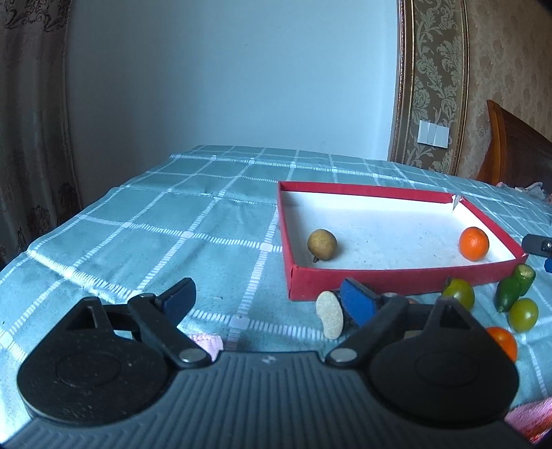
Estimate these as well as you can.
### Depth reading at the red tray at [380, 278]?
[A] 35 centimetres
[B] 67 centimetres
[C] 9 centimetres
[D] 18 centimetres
[D] 18 centimetres

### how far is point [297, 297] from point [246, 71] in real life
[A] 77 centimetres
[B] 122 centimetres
[A] 77 centimetres

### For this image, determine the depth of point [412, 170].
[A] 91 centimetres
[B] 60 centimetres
[B] 60 centimetres

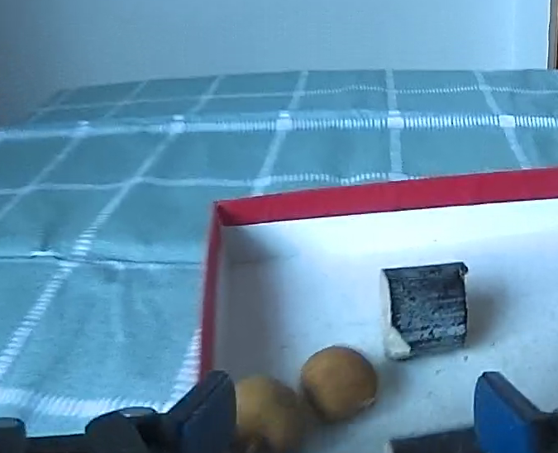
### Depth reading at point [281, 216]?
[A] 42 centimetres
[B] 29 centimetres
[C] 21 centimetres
[B] 29 centimetres

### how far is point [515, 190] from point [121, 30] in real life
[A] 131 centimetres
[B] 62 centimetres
[B] 62 centimetres

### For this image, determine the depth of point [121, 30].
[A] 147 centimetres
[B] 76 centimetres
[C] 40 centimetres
[B] 76 centimetres

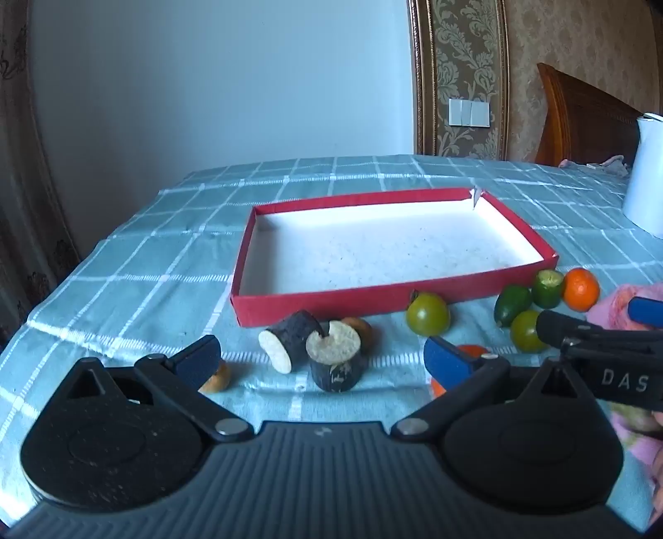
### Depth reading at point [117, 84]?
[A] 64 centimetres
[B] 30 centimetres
[A] 64 centimetres

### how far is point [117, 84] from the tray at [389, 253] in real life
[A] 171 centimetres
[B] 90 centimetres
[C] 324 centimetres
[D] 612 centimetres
[B] 90 centimetres

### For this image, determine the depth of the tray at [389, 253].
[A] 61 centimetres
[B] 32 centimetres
[B] 32 centimetres

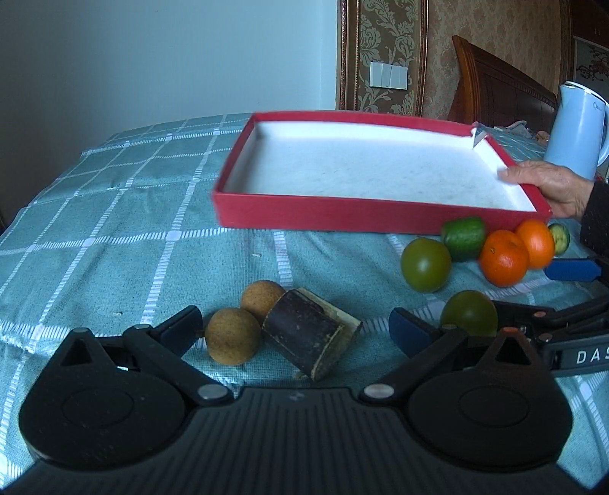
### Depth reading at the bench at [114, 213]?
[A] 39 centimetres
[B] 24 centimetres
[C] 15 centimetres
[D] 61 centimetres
[B] 24 centimetres

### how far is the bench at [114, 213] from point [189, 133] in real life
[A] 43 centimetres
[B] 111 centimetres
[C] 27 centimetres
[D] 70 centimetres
[C] 27 centimetres

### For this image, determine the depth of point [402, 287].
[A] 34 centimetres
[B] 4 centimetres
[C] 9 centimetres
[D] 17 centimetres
[D] 17 centimetres

